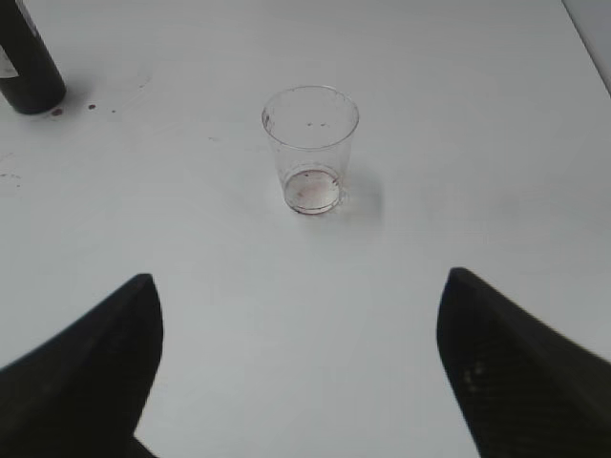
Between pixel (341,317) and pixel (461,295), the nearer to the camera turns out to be pixel (461,295).
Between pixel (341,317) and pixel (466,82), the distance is 0.298 m.
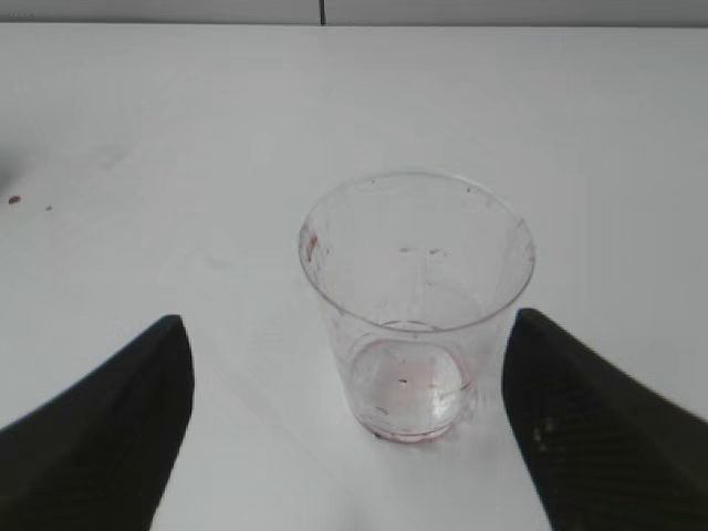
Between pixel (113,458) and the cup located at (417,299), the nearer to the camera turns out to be pixel (113,458).
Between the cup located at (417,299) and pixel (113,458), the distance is 0.186 m.
